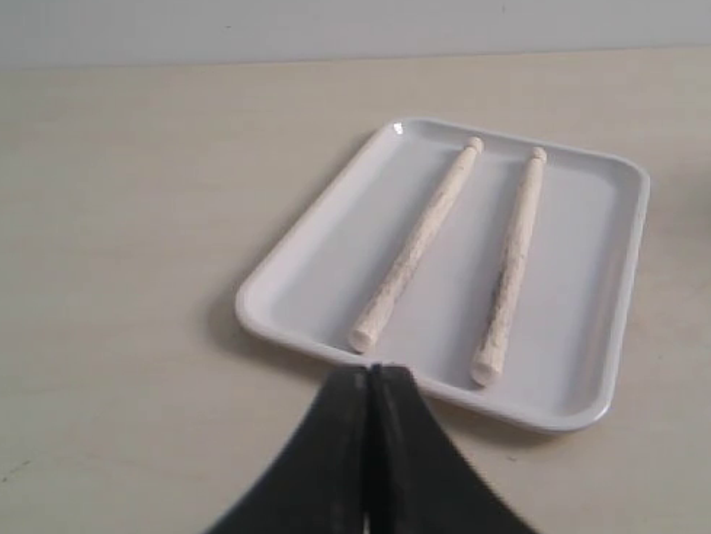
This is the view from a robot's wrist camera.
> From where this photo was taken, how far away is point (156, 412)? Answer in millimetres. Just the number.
343
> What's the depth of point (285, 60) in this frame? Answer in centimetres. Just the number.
65.9
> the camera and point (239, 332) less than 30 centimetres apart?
no
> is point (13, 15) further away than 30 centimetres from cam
yes
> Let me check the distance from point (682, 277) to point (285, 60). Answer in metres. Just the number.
0.404
